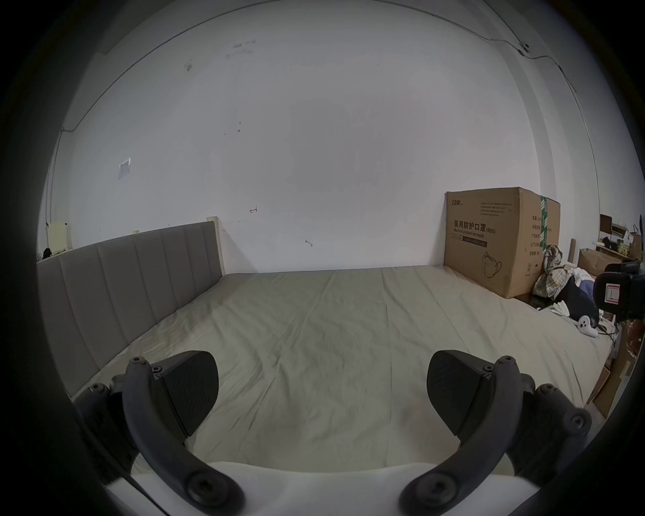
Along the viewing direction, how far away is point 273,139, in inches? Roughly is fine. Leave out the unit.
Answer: 39
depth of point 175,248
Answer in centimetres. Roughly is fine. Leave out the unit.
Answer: 70
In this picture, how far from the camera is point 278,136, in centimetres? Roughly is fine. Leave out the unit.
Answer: 99
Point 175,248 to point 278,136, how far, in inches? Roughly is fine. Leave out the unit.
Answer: 34
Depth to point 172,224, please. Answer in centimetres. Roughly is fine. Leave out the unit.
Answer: 110
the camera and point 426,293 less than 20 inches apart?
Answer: No
